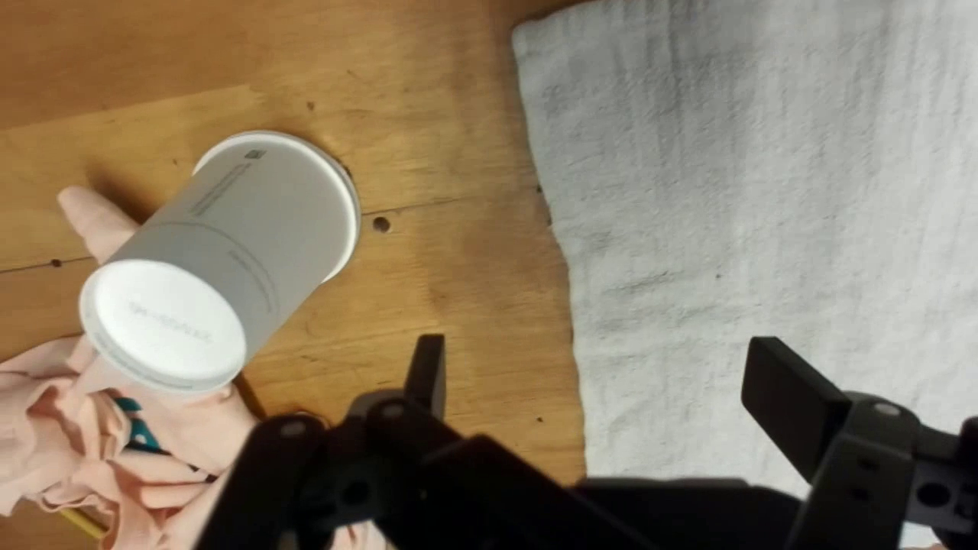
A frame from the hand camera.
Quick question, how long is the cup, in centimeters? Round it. approx. 13 centimetres
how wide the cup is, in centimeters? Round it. approx. 7 centimetres
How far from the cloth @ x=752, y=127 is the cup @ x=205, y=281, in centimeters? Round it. approx. 25 centimetres
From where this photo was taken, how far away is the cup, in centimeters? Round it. approx. 20 centimetres
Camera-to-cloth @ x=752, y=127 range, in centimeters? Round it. approx. 27 centimetres
